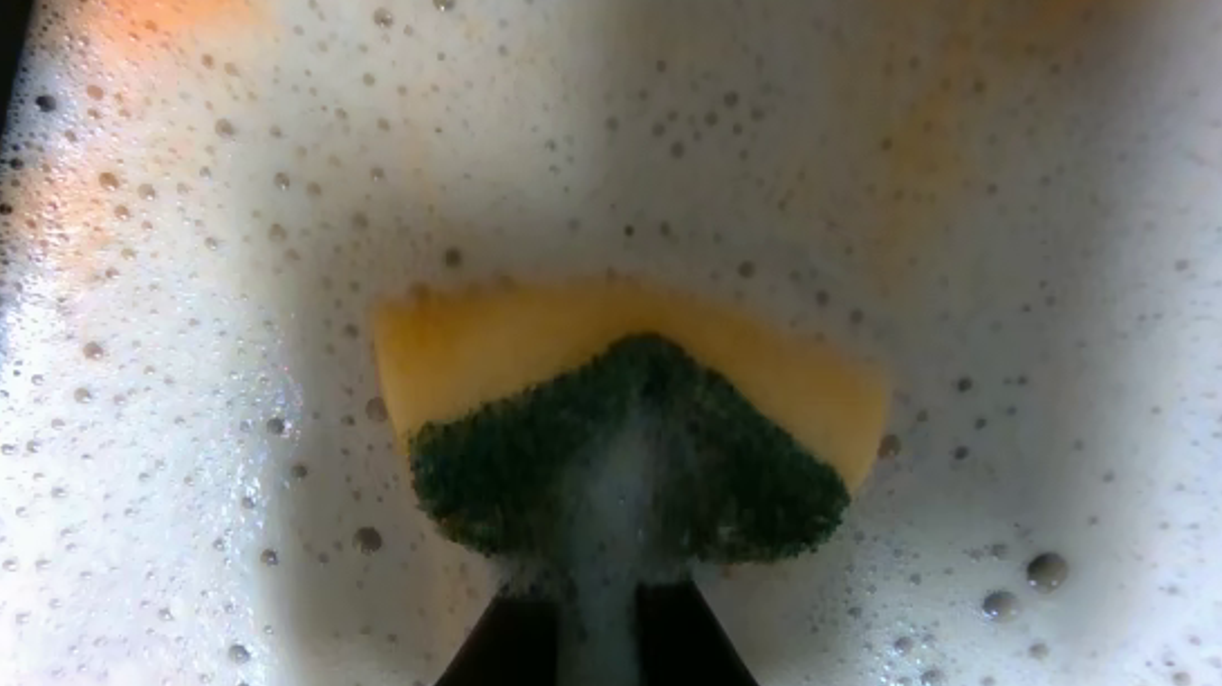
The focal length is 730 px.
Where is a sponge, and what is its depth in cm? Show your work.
Location: (523, 364)
Edge pixels: (388, 411), (881, 426)
Span in the image = sqrt((881 - 388)**2 + (426 - 411)**2) = 493 px
Physical span ~ 6.0 cm
Distance from the camera = focal length * physical span / span in the image = 730 * 6.0 / 493 = 8.9 cm
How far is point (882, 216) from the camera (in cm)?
8.4
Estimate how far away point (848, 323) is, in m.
0.086
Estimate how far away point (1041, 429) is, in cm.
8.5
